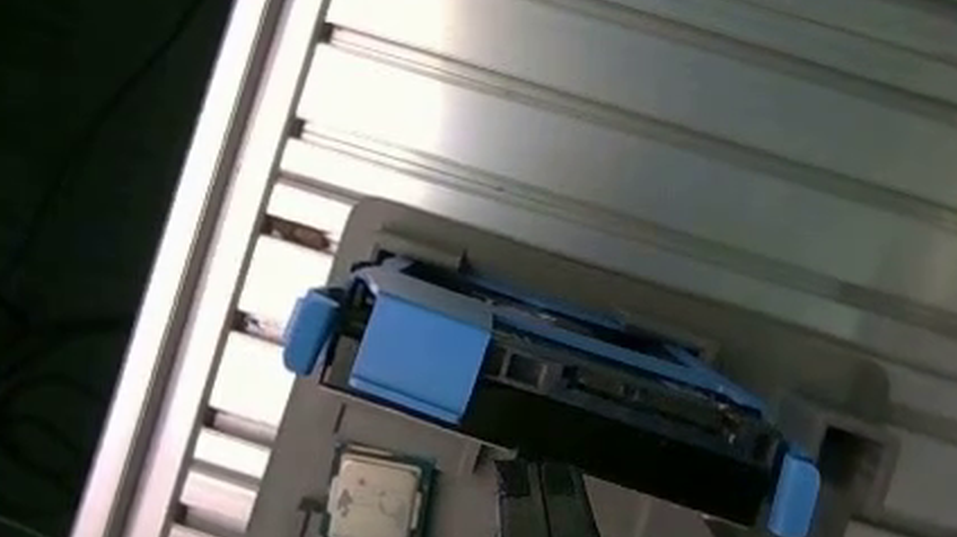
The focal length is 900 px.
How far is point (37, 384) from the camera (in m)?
1.178
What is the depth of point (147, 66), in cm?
117.6
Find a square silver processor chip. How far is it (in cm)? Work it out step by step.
Pixel: (378, 493)
Opposite edges: (328, 492), (424, 509)
Size in the image = √((424 - 328)² + (509 - 492)²) = 97 px
True size ≈ 3.6 cm
Depth = focal length · true size / size in the image = 900 · 3.6 / 97 = 33.4 cm
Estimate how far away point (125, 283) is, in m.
1.170
